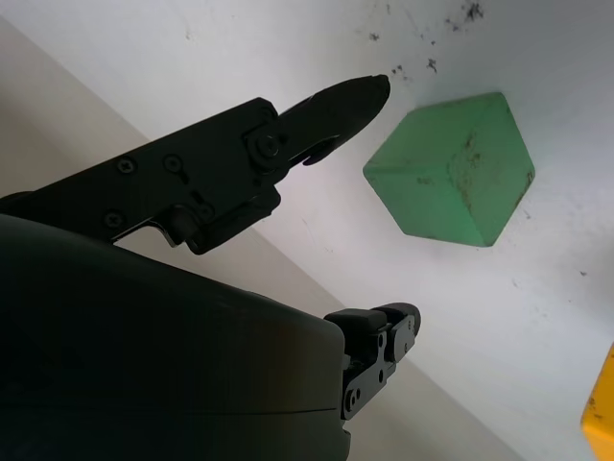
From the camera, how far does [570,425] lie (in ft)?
1.442

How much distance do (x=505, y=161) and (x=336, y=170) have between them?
0.167 m

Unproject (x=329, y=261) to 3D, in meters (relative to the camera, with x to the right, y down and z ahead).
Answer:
(0.021, 0.043, 0.545)

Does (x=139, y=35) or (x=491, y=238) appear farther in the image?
(x=139, y=35)

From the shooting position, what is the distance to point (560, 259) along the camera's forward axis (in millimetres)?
213

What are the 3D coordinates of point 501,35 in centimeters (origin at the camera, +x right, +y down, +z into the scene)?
(6.8, -7.2, 13.6)

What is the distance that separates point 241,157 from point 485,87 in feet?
0.395

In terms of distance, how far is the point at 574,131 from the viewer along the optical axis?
14.7cm

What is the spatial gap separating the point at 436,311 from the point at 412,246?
128mm

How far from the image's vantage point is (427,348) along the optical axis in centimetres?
58.1

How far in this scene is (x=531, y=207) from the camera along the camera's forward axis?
0.196 meters

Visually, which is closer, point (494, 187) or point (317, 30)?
point (494, 187)

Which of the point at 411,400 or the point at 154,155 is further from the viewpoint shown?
the point at 411,400

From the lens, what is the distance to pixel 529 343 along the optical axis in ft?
1.081

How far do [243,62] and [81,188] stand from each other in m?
0.223

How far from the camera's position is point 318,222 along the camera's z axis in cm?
43.4

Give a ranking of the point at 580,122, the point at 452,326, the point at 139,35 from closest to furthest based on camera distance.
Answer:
the point at 580,122 < the point at 139,35 < the point at 452,326

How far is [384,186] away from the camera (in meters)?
0.180

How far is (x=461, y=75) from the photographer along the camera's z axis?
0.527ft

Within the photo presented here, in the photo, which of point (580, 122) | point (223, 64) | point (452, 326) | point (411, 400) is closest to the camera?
point (580, 122)

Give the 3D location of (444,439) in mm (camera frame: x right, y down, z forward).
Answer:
(346, 553, 997)

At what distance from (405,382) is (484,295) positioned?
2.210 ft

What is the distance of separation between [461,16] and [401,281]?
0.306m
